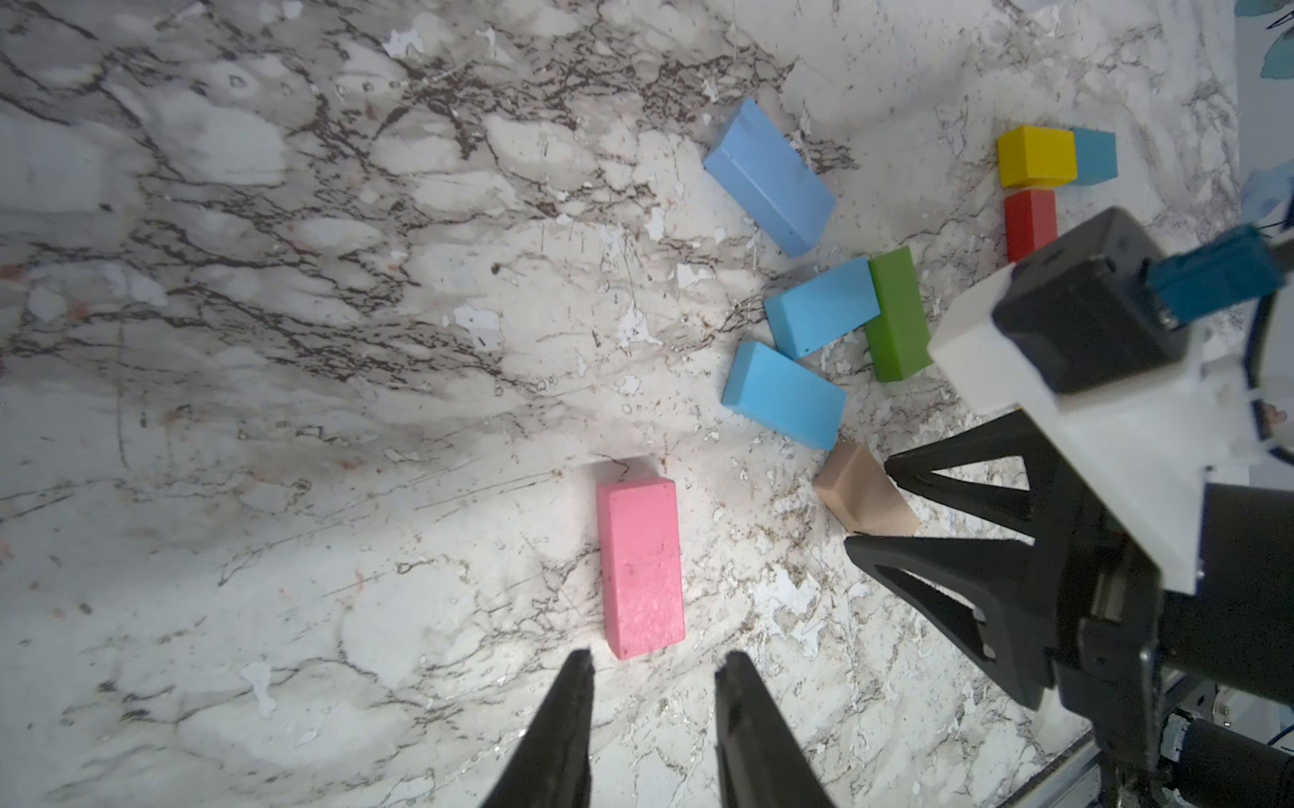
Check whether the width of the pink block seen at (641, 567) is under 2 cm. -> No.
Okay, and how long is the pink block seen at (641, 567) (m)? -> 0.06 m.
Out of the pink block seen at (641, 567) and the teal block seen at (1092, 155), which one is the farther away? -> The teal block.
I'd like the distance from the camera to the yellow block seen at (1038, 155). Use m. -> 0.28 m.
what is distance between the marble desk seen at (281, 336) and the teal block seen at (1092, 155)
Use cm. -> 48 cm.
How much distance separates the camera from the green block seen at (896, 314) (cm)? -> 23 cm.
